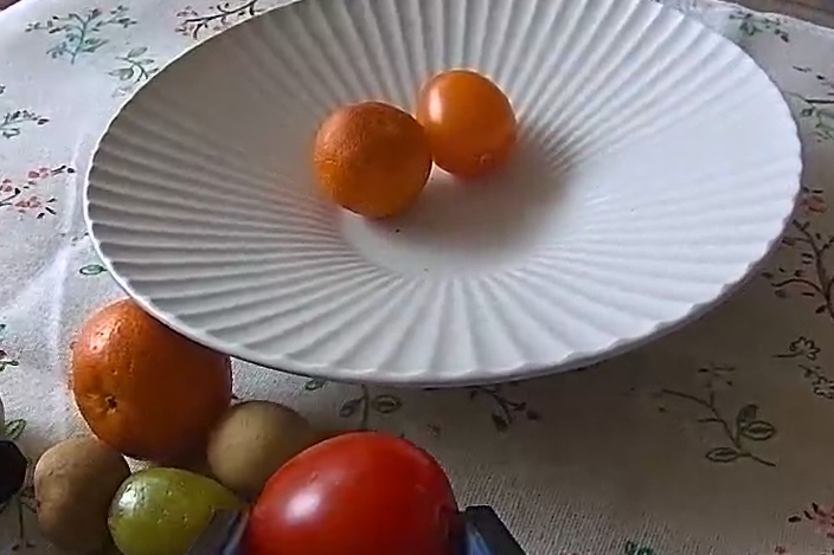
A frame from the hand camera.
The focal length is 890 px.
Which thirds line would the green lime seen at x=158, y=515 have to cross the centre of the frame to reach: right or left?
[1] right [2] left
1
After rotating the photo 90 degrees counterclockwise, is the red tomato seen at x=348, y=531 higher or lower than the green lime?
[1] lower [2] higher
2
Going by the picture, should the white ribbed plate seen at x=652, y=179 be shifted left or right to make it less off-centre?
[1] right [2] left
2
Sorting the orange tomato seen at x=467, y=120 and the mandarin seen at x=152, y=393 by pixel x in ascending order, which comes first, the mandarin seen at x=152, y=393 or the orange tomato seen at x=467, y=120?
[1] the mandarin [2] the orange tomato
1
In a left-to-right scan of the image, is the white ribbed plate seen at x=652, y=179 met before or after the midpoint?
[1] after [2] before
1
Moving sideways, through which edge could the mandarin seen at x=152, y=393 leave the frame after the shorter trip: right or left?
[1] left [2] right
1
